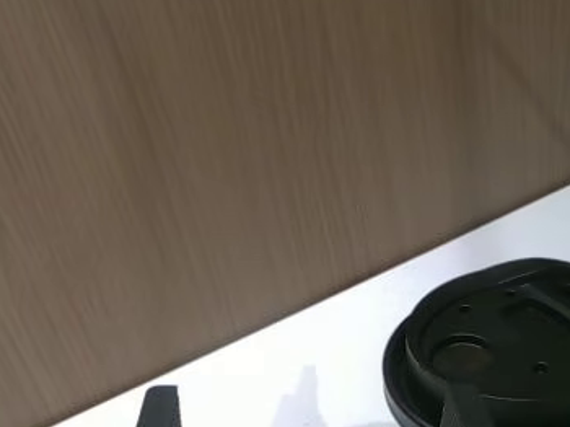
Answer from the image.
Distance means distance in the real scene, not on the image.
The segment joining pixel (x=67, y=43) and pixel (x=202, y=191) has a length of four inches.
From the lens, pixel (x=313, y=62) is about fifteen inches away.
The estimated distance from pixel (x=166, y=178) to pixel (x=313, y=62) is four inches.
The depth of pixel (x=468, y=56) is seventeen inches.
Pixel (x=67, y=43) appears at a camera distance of thirteen inches.
